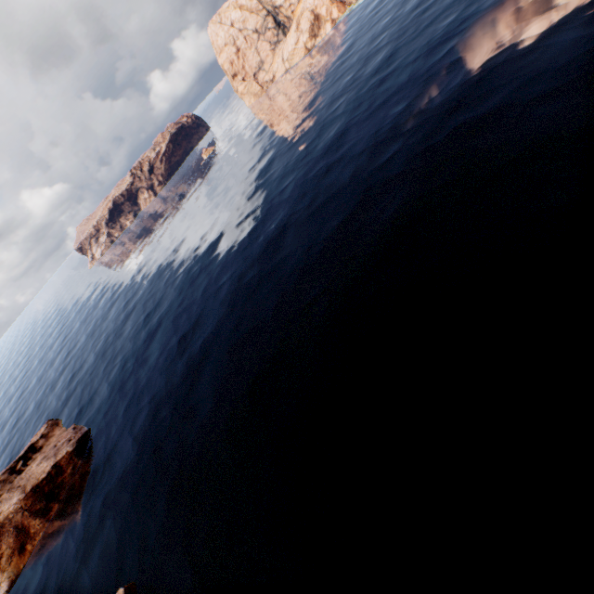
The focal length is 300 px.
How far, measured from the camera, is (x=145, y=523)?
1082 inches

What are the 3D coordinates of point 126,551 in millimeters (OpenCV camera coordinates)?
(-15501, 23188, 27031)

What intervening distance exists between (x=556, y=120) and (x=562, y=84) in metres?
4.51

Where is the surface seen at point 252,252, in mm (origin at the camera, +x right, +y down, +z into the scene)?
(-6587, -6587, 44375)

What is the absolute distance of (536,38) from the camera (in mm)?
30125

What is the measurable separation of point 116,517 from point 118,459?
23.9ft

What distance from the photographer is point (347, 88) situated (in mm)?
57750

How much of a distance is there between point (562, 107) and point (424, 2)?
5353 centimetres

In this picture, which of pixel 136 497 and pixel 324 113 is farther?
pixel 324 113

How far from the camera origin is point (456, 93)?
33781mm

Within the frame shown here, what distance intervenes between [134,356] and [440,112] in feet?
188

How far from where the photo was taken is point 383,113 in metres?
42.3

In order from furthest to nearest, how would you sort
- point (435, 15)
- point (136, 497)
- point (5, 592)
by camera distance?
point (435, 15)
point (5, 592)
point (136, 497)

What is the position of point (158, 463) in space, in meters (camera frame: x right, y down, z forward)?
(-14.56, 17.48, 31.16)

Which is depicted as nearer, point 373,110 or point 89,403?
point 373,110

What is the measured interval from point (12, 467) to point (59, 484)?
13.7 meters

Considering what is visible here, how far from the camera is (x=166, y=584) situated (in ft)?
73.9

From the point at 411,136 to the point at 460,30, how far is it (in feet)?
71.9

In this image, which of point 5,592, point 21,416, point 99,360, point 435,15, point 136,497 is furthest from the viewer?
point 21,416

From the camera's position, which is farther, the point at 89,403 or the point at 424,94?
the point at 89,403

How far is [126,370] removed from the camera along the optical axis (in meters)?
50.2

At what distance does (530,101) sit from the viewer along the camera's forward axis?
26031mm

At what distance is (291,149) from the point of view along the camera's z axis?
193ft
